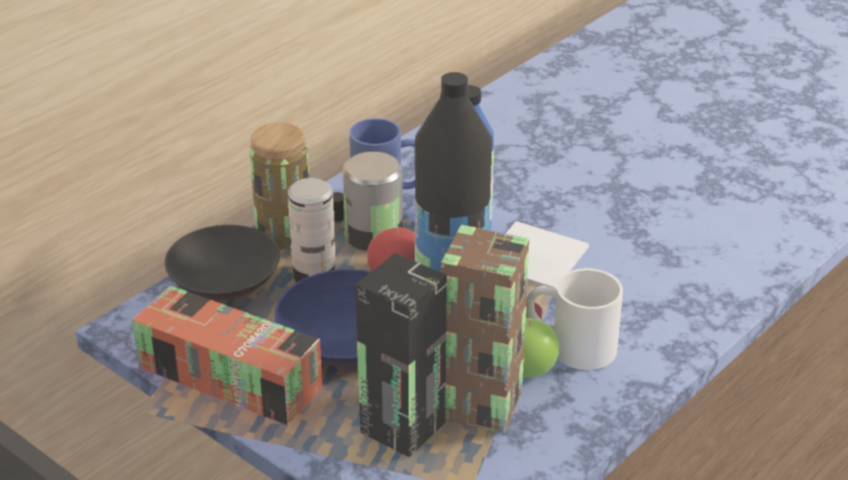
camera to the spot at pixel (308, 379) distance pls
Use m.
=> 1.67 m
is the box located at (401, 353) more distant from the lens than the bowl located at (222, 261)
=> nope
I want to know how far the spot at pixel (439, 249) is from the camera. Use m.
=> 1.74 m
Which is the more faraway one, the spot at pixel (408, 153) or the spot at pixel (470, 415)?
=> the spot at pixel (408, 153)
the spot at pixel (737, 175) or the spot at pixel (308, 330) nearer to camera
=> the spot at pixel (308, 330)
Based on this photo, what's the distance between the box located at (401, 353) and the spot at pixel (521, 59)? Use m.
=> 1.40 m
